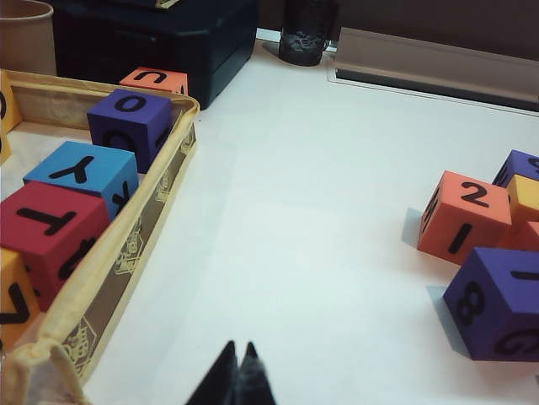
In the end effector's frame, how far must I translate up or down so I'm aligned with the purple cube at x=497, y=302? Down 76 millimetres.
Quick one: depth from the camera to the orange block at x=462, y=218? 281 millimetres.
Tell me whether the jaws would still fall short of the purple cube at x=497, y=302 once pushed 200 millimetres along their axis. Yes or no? No.
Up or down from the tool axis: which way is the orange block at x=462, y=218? Down.
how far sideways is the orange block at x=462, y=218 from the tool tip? Right 144 millimetres.
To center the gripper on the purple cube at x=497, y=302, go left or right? Right.
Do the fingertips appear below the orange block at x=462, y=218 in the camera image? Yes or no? Yes.
